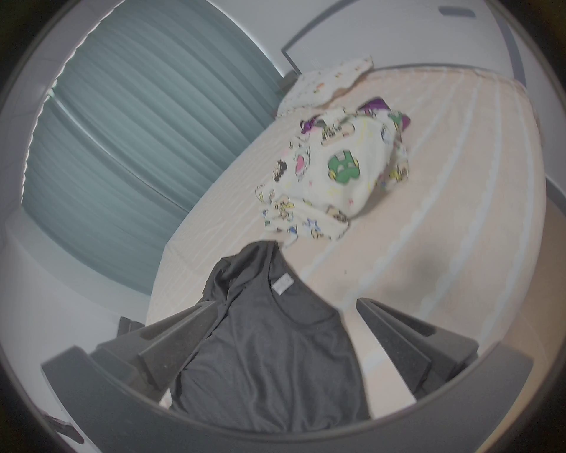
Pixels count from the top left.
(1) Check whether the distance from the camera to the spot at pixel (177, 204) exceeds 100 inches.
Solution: nope
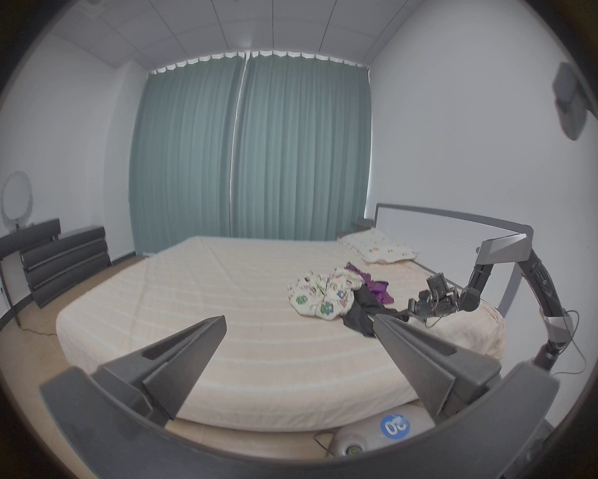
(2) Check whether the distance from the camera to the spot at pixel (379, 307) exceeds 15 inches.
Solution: yep
